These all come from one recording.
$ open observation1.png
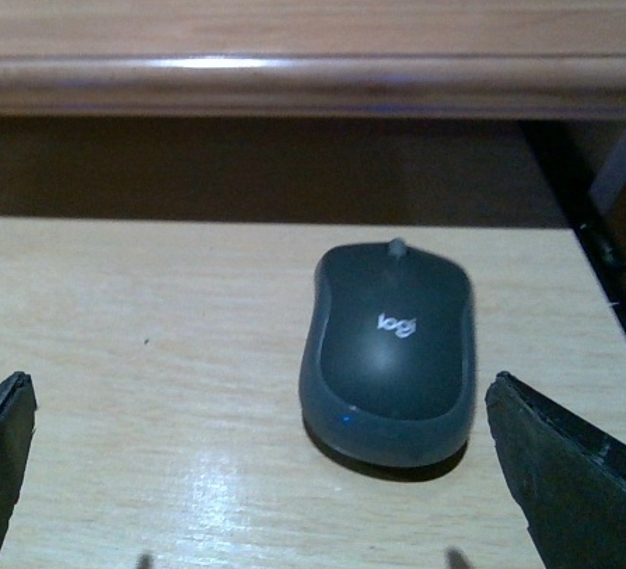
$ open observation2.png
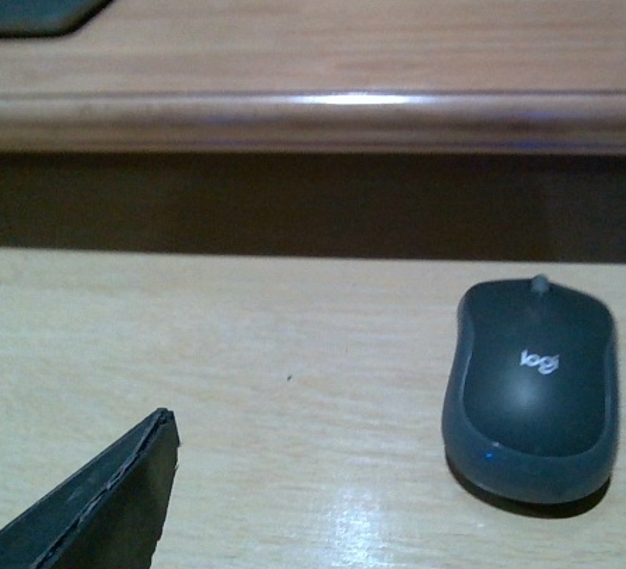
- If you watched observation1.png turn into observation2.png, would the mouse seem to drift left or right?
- right
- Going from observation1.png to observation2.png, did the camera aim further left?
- yes
